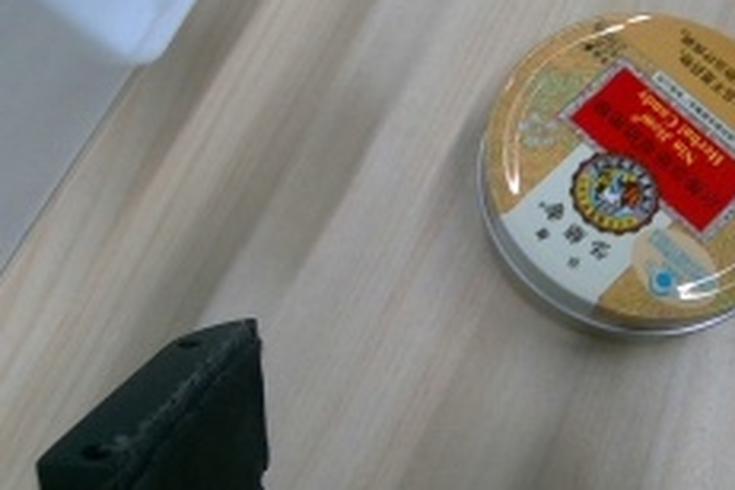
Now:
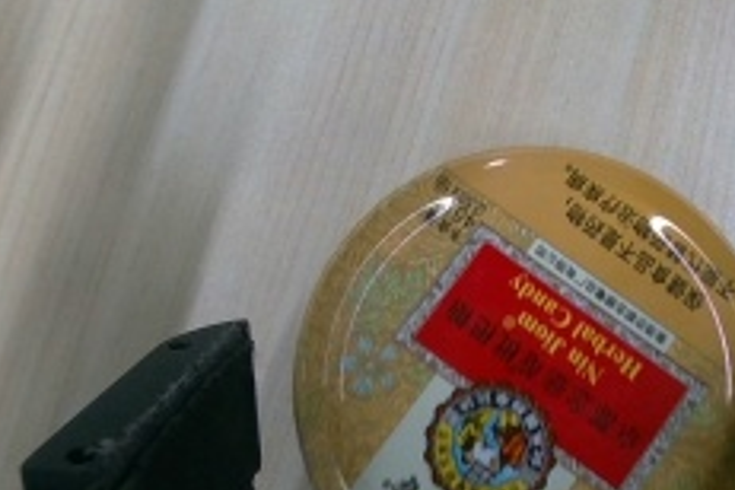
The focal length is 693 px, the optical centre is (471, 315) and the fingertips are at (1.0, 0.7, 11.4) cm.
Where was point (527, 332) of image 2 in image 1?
[647, 126]
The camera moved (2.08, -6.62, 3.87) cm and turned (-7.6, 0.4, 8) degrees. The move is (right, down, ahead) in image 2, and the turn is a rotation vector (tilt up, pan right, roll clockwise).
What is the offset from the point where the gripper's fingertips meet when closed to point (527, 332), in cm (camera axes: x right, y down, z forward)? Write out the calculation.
Match in image 1: (647, 126)
Lens distortion: small
With the camera's turn undone = (647, 126) rotated by (7.6, -0.4, -8) degrees = (614, 0)
Parallax in y = 0 - 332 = -332 px
Pixels from centre = 0 - 315 = -315 px
Depth = (focal length · move down - pixels from centre · move ahead) / parallax = (693 · (-6.62) - (-315) · 3.87) / (-332) = (-4587.66 - (-1219.05)) / (-332) = -3368.61 / (-332) = 10.1 cm
Right of the camera = (x - centre x) · depth / focal length = (527 - 471) · 10.1 / 693 = 0.8 cm
Down from the camera = (y - centre y) · depth / focal length = (332 - 315) · 10.1 / 693 = 0.2 cm
From the fingertips = (right, down, depth) - fingertips = (0.8, 0.2, 10.1) - (1.0, 0.7, 11.4) = (-0.2, -0.5, -1.3) cm
Between the fingers? yes
